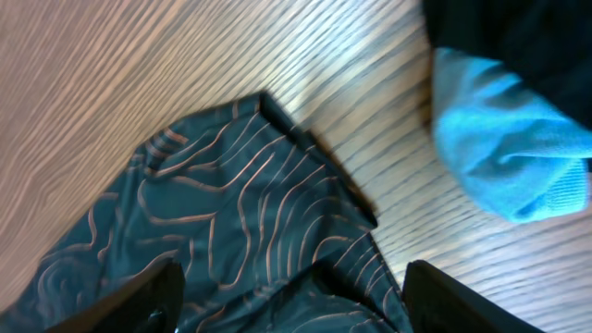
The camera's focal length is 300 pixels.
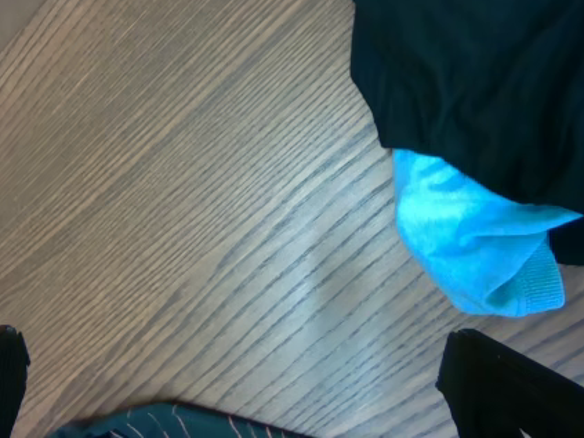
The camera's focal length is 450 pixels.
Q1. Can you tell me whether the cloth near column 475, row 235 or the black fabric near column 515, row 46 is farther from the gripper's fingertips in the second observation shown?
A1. the black fabric

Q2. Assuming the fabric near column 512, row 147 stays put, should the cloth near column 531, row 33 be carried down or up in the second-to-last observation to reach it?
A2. down

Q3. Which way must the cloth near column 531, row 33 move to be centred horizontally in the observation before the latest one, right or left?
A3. left

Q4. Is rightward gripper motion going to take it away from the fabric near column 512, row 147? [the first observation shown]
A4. no

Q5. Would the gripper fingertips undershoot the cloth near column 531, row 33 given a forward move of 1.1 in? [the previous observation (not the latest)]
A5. yes

